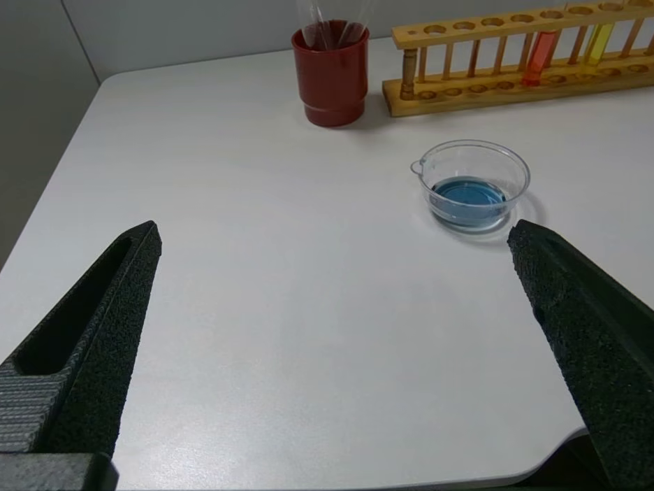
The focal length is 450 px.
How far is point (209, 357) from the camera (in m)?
0.321
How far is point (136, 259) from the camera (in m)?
0.104
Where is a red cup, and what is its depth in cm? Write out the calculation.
Position in the image: (332, 81)
Opposite edges: (297, 78), (366, 77)
Size in the image = √((366 − 297)² + (78 − 77)²) = 69 px
Physical size ≈ 7.3 cm
Distance = focal length × physical size ÷ size in the image = 450 × 7.3 ÷ 69 = 47.6 cm
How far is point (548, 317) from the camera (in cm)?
10.5
